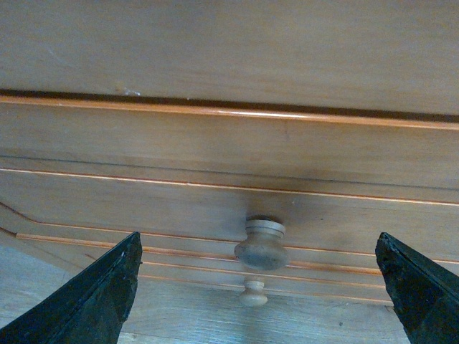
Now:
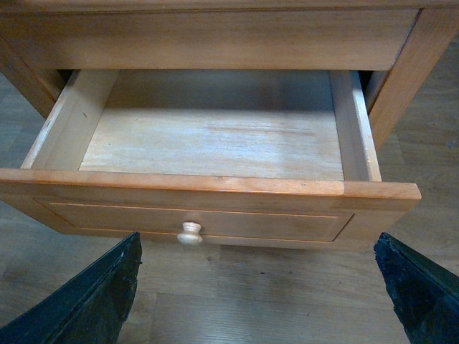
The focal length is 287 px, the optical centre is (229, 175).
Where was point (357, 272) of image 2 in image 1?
out of view
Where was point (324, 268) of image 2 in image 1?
out of view
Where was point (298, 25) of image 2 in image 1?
out of view
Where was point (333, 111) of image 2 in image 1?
out of view
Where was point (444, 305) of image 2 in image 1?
on the gripper
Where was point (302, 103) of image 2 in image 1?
out of view
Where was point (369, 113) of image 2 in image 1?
out of view
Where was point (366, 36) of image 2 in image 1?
out of view
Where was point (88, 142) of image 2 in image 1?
out of view
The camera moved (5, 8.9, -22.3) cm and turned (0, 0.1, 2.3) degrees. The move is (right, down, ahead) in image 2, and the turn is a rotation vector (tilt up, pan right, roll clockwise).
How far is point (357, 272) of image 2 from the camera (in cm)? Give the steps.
In image 1: out of view, so can't triangulate
Depth by eye: about 56.0 cm
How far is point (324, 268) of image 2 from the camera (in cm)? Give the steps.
In image 1: out of view, so can't triangulate
Depth by eye: about 56.8 cm
